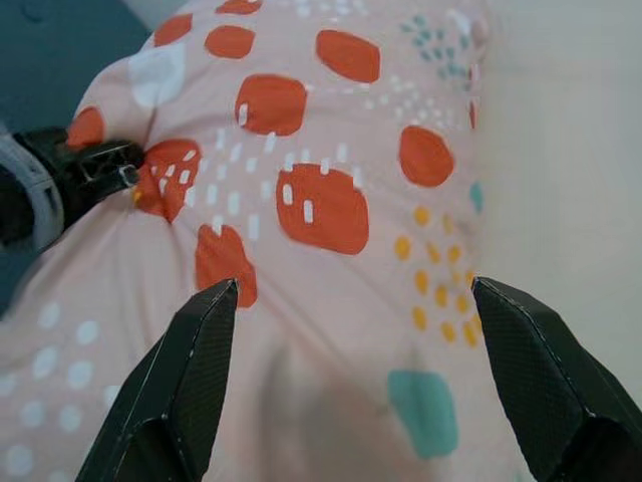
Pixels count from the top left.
Q: Would the spot at pixel (445, 175) be more than 68 centimeters from the camera in this shot? Return a boolean.
A: False
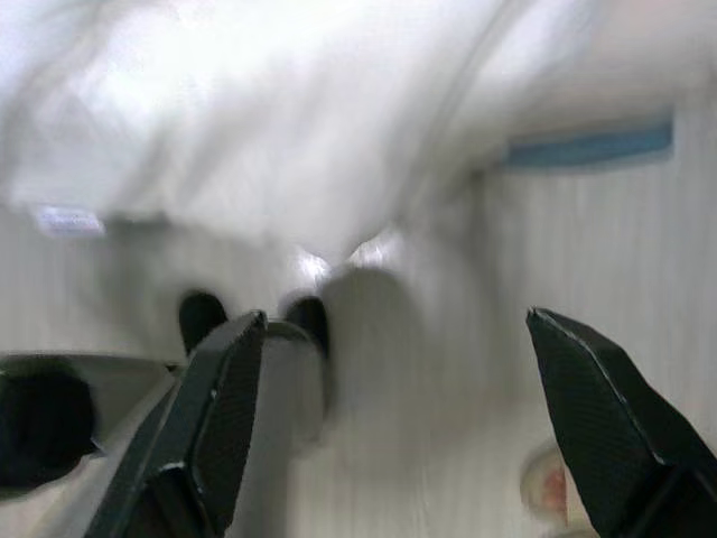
Q: Would the spot at pixel (495, 333) be more than 100 centimeters from the camera in this shot? Return a boolean.
A: False
